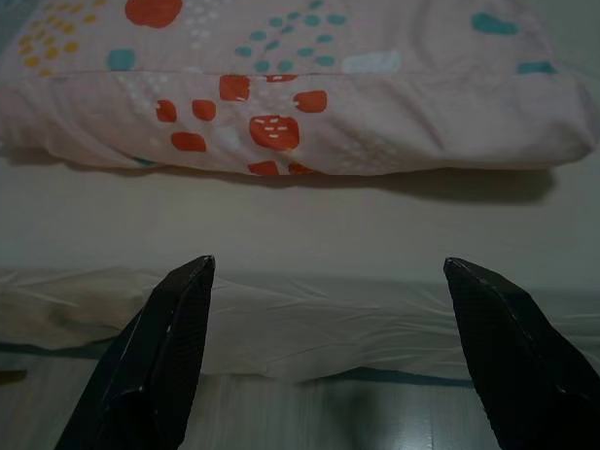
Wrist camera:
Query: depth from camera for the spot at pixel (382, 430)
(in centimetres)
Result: 71.4 cm
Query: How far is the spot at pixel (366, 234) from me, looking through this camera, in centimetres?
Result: 38.9 cm
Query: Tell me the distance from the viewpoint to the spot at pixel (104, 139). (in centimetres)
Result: 40.2 cm
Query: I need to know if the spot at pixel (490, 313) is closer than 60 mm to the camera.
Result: no
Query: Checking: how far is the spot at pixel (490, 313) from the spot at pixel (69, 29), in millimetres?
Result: 434 mm
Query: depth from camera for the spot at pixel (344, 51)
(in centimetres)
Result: 33.9 cm
